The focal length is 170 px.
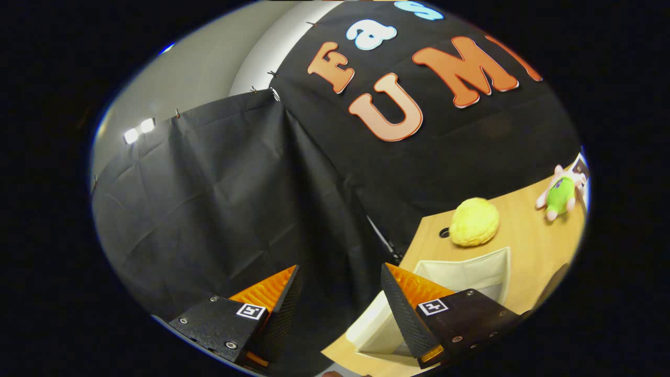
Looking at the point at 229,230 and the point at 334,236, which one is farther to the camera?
the point at 334,236

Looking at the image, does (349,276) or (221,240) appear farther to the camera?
(349,276)

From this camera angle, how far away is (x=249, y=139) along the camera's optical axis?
0.75 metres

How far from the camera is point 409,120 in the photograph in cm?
59.4

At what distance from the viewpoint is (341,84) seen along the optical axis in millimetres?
660

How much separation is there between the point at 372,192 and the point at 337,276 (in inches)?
20.81

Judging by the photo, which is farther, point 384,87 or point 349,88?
point 349,88

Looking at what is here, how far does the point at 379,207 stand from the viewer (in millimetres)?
902

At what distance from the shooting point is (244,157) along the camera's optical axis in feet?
2.32

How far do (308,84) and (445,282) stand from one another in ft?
3.74

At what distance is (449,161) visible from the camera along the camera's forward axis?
0.58 metres

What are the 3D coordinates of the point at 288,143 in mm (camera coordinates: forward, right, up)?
(852, -273, 320)

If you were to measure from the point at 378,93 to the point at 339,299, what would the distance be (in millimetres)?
1112

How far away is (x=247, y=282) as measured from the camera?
1.701ft

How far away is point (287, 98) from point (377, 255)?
1223mm

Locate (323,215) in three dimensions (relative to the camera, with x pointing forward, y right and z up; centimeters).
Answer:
(83.6, -8.1, -11.4)

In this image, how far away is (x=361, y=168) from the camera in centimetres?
88.3

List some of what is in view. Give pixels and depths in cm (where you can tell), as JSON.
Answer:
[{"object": "yellow plush ball", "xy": [474, 222], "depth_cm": 35.2}, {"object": "wooden table", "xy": [528, 246]}, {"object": "white fabric storage box", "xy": [471, 275], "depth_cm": 23.2}, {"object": "black cloth wall", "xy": [220, 199], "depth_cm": 58.8}]
